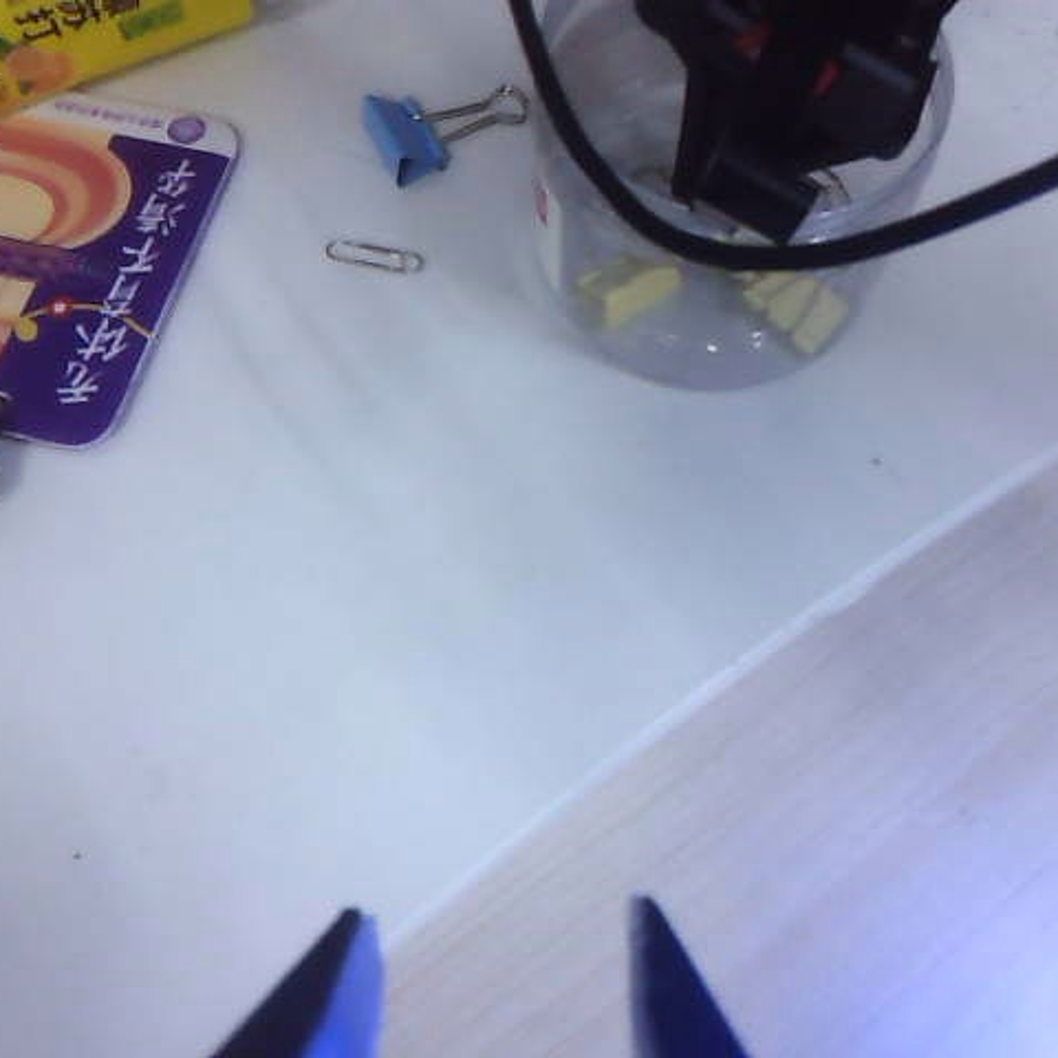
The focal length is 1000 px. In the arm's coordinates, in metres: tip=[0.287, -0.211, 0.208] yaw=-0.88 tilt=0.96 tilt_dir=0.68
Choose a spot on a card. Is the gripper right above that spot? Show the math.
Card: at (38, 292)
Where the gripper would land: (544, 993)
Error right in the image ≈ -0.141 m
Error up in the image ≈ 0.166 m
Image right, in the arm's axes = (cos(yaw), sin(yaw)) = (cos(-0.88), sin(-0.88)) = (0.637, -0.771)
Image up, in the arm's axes = (-sin(yaw), cos(yaw)) = (0.771, 0.637)
Move = error right · image right + error up · image up = -0.141 · (0.637, -0.771) + 0.166 · (0.771, 0.637) = (0.038, 0.214) m
New position = tip + move = (0.287, -0.211) + (0.038, 0.214) = (0.325, 0.003) m
Length of the move = √(0.038² + 0.214²) = 0.217 m
Lined up (within 0.02 m)? 0.217 ≥ 0.02, so no
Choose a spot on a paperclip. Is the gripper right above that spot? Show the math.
Paperclip: at (347, 252)
Where the gripper would land: (544, 993)
Error right in the image ≈ -0.063 m
Error up in the image ≈ 0.189 m
Image right, in the arm's axes = (cos(yaw), sin(yaw)) = (cos(-0.88), sin(-0.88)) = (0.637, -0.771)
Image up, in the arm's axes = (-sin(yaw), cos(yaw)) = (0.771, 0.637)
Move = error right · image right + error up · image up = -0.063 · (0.637, -0.771) + 0.189 · (0.771, 0.637) = (0.106, 0.169) m
New position = tip + move = (0.287, -0.211) + (0.106, 0.169) = (0.393, -0.042) m
Length of the move = √(0.106² + 0.169²) = 0.199 m
Lined up (within 0.02 m)? 0.199 ≥ 0.02, so no
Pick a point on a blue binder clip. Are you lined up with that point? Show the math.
Blue binder clip: at (411, 142)
Where the gripper would land: (544, 993)
Error right in the image ≈ -0.047 m
Error up in the image ≈ 0.222 m
Image right, in the arm's axes = (cos(yaw), sin(yaw)) = (cos(-0.88), sin(-0.88)) = (0.637, -0.771)
Image up, in the arm's axes = (-sin(yaw), cos(yaw)) = (0.771, 0.637)
Move = error right · image right + error up · image up = -0.047 · (0.637, -0.771) + 0.222 · (0.771, 0.637) = (0.141, 0.178) m
New position = tip + move = (0.287, -0.211) + (0.141, 0.178) = (0.428, -0.033) m
Length of the move = √(0.141² + 0.178²) = 0.227 m
Lined up (within 0.02 m)? 0.227 ≥ 0.02, so no
